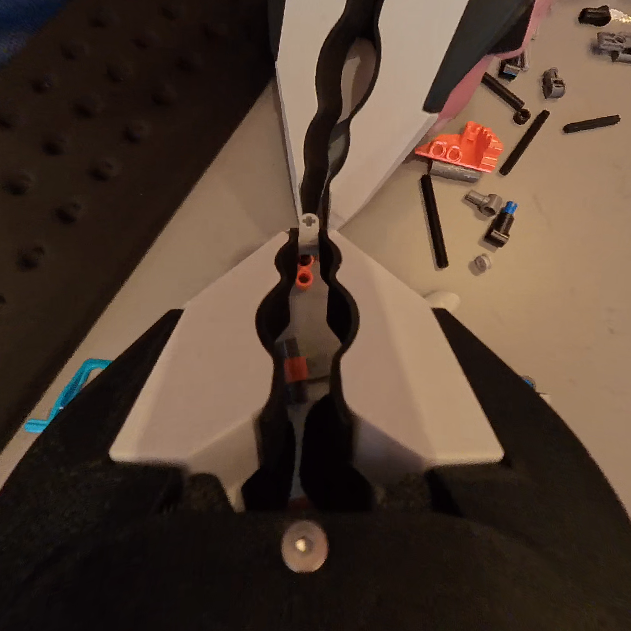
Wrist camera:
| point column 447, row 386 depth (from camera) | 7.8 centimeters |
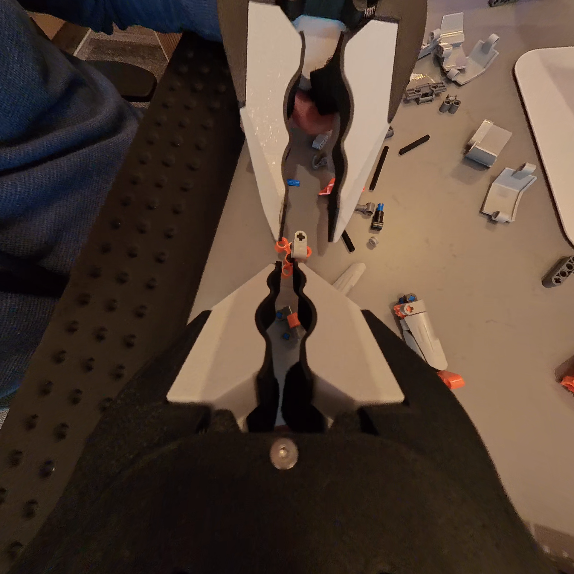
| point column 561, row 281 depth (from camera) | 17.5 centimeters |
